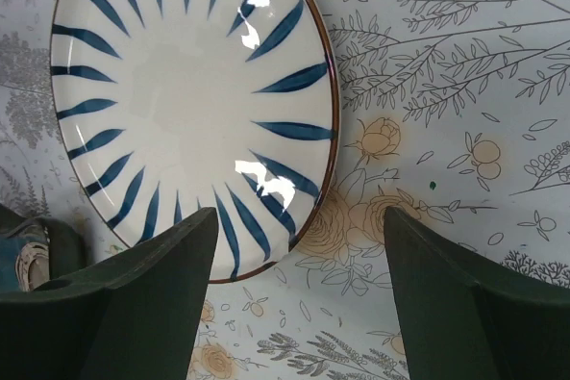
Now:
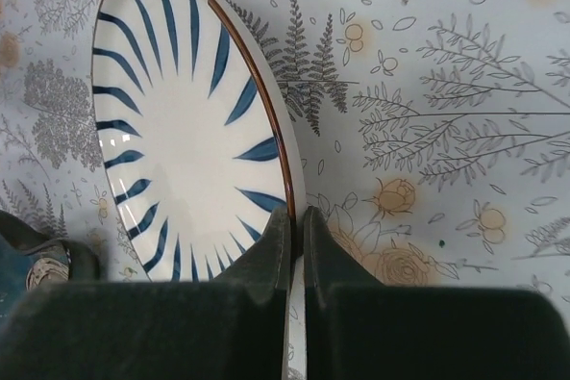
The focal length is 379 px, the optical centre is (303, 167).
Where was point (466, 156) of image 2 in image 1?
[453, 83]
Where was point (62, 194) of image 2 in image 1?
[42, 175]
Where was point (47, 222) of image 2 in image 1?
[30, 206]
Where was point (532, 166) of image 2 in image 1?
[528, 86]
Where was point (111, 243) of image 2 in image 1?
[94, 221]
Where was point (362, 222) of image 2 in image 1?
[346, 171]
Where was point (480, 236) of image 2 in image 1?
[473, 172]
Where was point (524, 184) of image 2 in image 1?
[519, 108]
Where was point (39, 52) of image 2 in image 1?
[3, 25]
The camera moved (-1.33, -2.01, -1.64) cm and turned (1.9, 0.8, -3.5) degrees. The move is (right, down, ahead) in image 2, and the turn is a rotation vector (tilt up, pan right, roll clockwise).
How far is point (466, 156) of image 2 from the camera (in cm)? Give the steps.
In image 1: (453, 83)
Lens distortion: small
Corrected for the turn = (453, 83) rotated by (-1.9, -0.8, 3.5) degrees = (450, 106)
Disparity in y = 106 − 156 = -50 px
Pixels from centre = 106 − 167 = -61 px
Depth = (focal length × move down − pixels from centre × move ahead) ÷ disparity = (379 × (-2.01) − (-61) × (-1.64)) ÷ (-50) = (-761.79 − 100.04) ÷ (-50) = -861.83 ÷ (-50) = 17.2 cm
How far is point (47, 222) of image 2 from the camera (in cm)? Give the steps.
In image 1: (30, 206)
Lens distortion: small
Corrected for the turn = (30, 206) rotated by (-1.9, -0.8, 3.5) degrees = (19, 202)
Disparity in x = 19 − 47 = -28 px
Pixels from centre = 19 − 303 = -284 px
Depth = (focal length × move right − pixels from centre × move ahead) ÷ disparity = (379 × (-1.33) − (-284) × (-1.64)) ÷ (-28) = (-504.07 − 465.76) ÷ (-28) = -969.83 ÷ (-28) = 34.6 cm
